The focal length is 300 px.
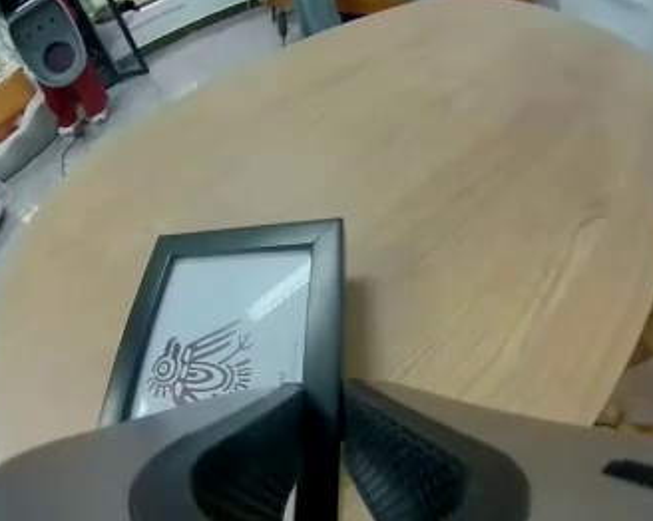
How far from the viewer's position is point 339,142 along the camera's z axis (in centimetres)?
23.7

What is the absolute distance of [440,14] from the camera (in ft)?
1.281

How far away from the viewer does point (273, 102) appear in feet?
0.946

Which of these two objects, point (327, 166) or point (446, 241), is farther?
point (327, 166)

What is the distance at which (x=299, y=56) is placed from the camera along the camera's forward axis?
347 millimetres

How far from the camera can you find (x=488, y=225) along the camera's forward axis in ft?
0.575

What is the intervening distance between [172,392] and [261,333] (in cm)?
5.1

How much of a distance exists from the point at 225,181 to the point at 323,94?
0.144 m

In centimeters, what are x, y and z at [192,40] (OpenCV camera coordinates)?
(-112.3, -182.9, 200.5)

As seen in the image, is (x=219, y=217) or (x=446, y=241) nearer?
(x=446, y=241)

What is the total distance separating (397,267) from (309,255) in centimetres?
5.8

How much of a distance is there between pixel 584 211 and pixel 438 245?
113 mm

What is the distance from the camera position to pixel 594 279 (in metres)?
0.145

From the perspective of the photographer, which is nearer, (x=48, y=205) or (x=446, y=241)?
(x=446, y=241)

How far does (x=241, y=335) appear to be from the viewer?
12.9 centimetres

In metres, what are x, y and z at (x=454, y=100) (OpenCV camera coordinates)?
(0.123, -0.151, 0.250)

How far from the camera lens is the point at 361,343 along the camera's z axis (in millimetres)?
151

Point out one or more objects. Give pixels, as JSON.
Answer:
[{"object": "red-and-black stand", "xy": [56, 50]}]
